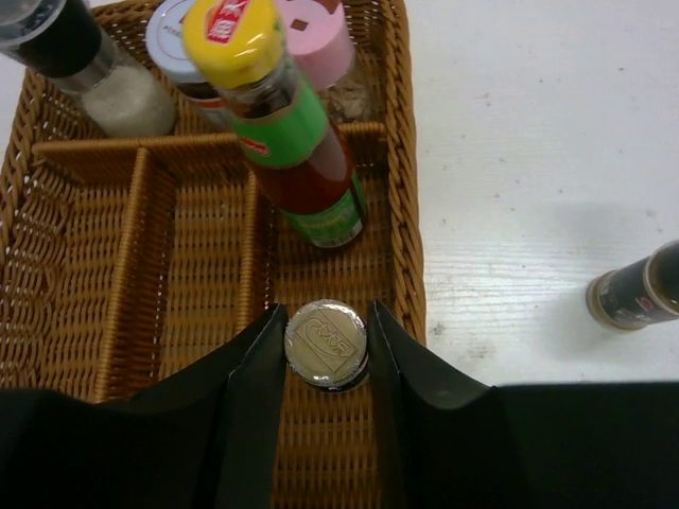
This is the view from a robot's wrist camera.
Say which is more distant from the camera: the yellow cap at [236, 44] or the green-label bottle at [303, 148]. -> The green-label bottle.
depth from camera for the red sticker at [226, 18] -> 13.1 centimetres.
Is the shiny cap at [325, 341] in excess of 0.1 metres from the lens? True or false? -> True.
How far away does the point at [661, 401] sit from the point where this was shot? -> 3.3 centimetres.
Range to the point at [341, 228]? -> 25.9 centimetres.
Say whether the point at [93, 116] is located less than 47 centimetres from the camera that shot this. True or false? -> True.
